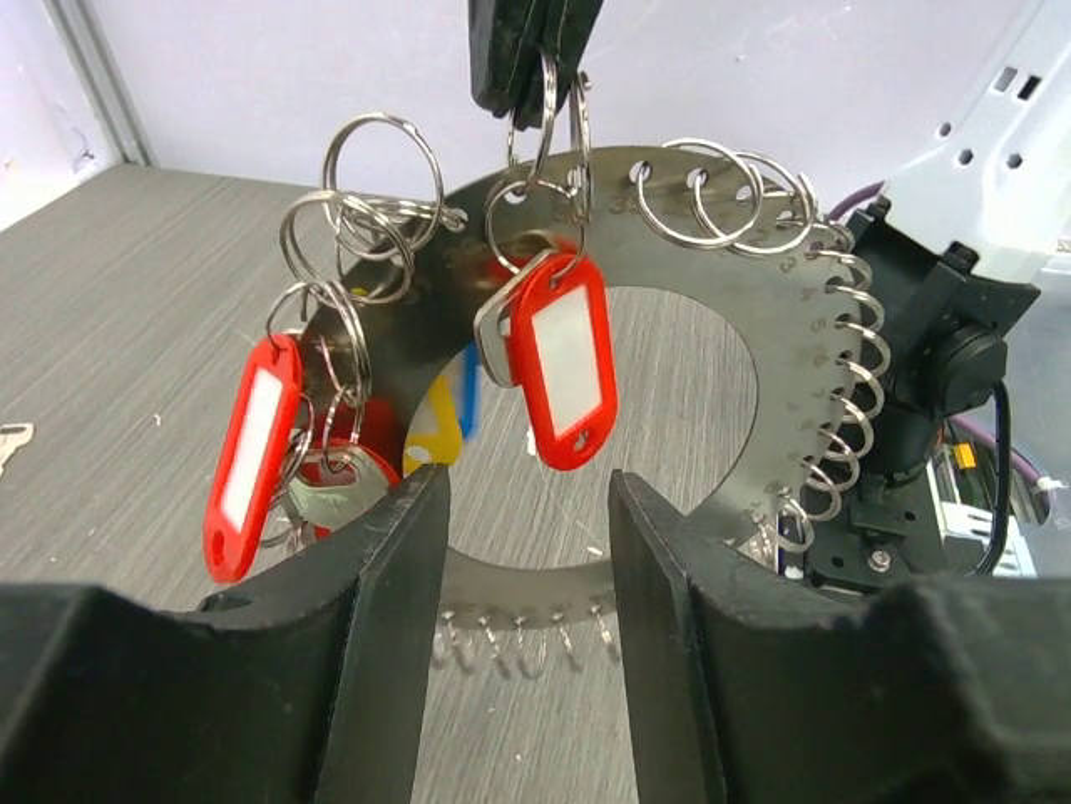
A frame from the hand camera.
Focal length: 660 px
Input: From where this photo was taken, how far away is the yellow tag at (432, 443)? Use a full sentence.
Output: The yellow tag at (432, 443) sits 14.1 cm from the camera.
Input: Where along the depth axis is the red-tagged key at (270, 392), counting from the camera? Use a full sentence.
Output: The camera sees the red-tagged key at (270, 392) at a depth of 12.1 cm.
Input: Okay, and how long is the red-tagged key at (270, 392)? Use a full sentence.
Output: The maximum extent of the red-tagged key at (270, 392) is roughly 4.9 cm.
